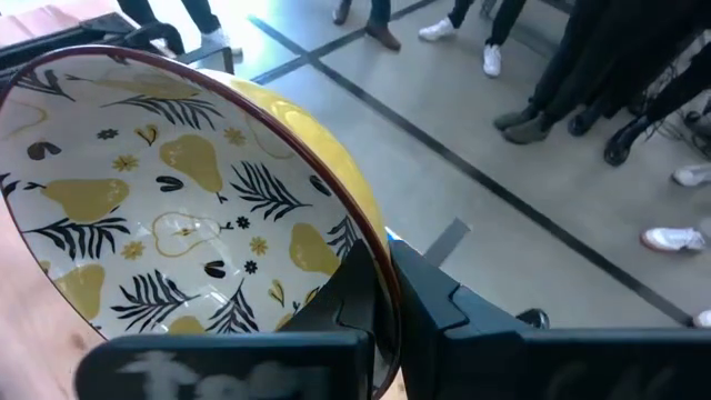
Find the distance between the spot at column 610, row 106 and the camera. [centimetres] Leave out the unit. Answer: 201.9
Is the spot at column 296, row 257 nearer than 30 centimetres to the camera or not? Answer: Yes.
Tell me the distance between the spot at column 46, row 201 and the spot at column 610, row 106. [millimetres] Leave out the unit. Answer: 2504
